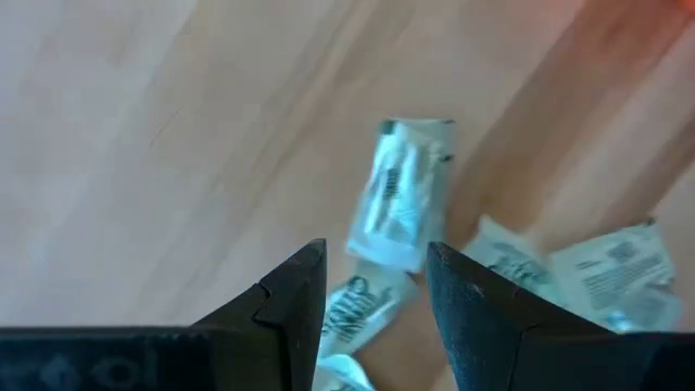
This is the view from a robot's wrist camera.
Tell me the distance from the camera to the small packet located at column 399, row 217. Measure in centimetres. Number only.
15.3
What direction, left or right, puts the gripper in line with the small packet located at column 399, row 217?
right
